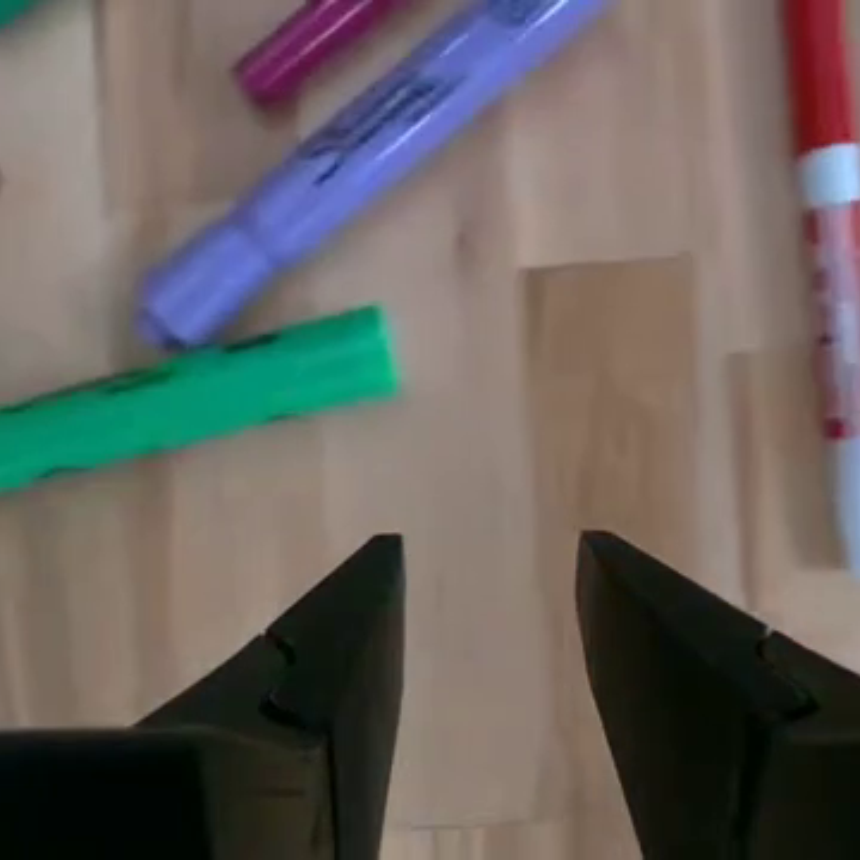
> If this photo were turned upside down, which would then appear higher in it: the green marker located at (311, 369) or the red-and-white marker located at (832, 170)?
(A) the green marker (B) the red-and-white marker
A
> Calling sorted(objects, key=lambda o: o.y) on pixel coordinates with y pointing down, which is first, the green marker located at (311, 369) or the red marker located at (297, 39)?
(A) the red marker (B) the green marker
A
> Taking the top-left corner as the origin, which would have the minimum y pixel coordinate, the red-and-white marker located at (832, 170) or the red marker located at (297, 39)?
(A) the red-and-white marker (B) the red marker
B
> Which of the purple marker located at (498, 39) or the red-and-white marker located at (832, 170) would a right-to-left scan of the image pass over second?
(A) the purple marker (B) the red-and-white marker
A
> Which way would you flick the purple marker located at (498, 39), right or left from the camera's view, to shrink its gap to the green marker located at (311, 369)?
(A) left (B) right
A
> Scanning the image column by column from right to left, which do you reach first, the red-and-white marker located at (832, 170) or the red marker located at (297, 39)?
(A) the red-and-white marker (B) the red marker
A
